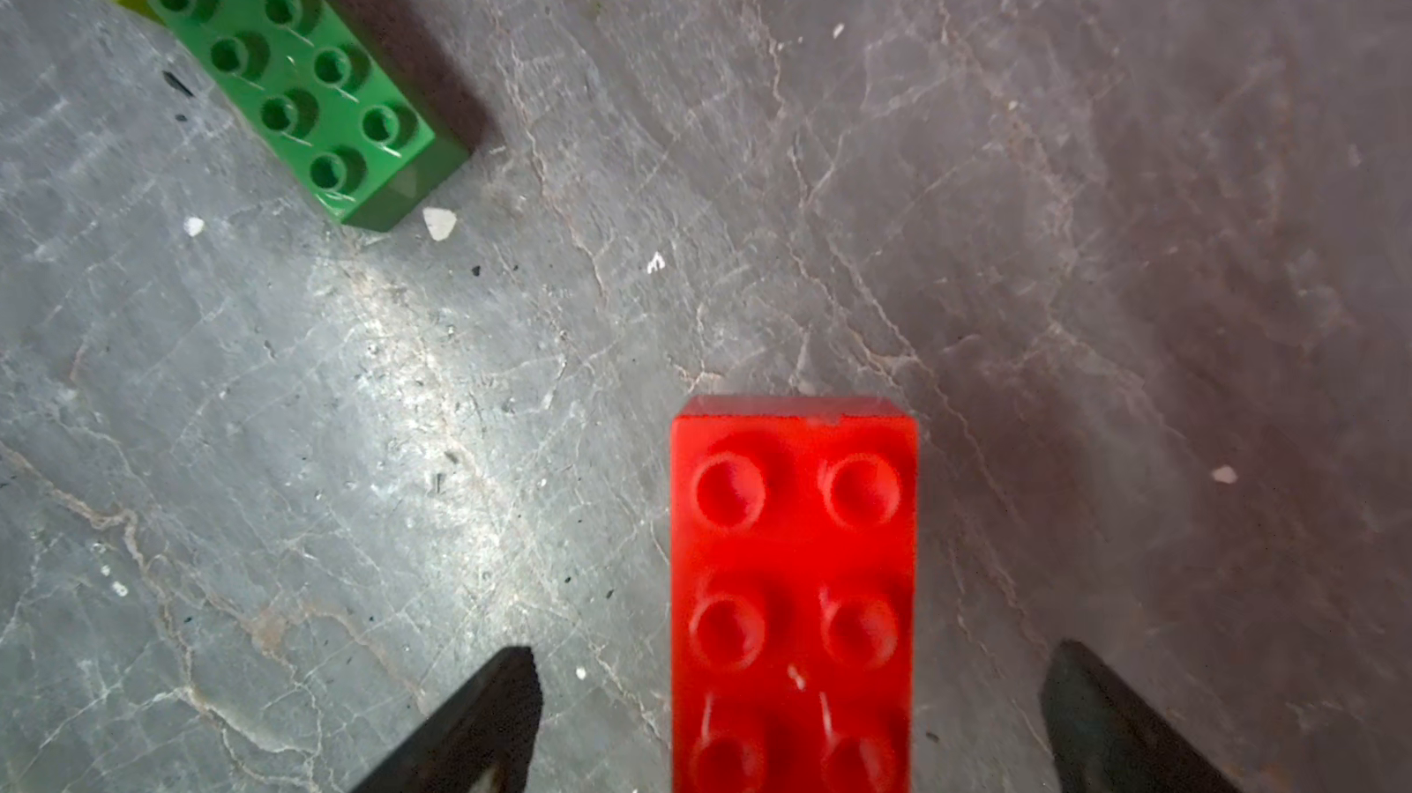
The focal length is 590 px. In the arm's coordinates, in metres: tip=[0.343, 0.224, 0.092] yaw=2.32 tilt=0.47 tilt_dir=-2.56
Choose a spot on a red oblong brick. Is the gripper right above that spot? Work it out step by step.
Red oblong brick: pixel (793, 611)
Where the gripper would land: (787, 688)
Gap right in the picture ≈ -0.001 m
Gap up in the picture ≈ 0.020 m
Picture right, in the arm's axes = (cos(yaw), sin(yaw)) = (cos(2.32), sin(2.32)) = (-0.681, 0.732)
Picture up, in the arm's axes = (-sin(yaw), cos(yaw)) = (-0.732, -0.681)
Move = gap right × picture right + gap up × picture up = -0.001 × (-0.681, 0.732) + 0.020 × (-0.732, -0.681) = (-0.014, -0.014) m
New position = tip + move = (0.343, 0.224) + (-0.014, -0.014) = (0.329, 0.210) m
Length of the move = √((-0.014)² + (-0.014)²) = 0.01980 m
Lined up (within 0.02 m)? 0.01980 < 0.02, so yes
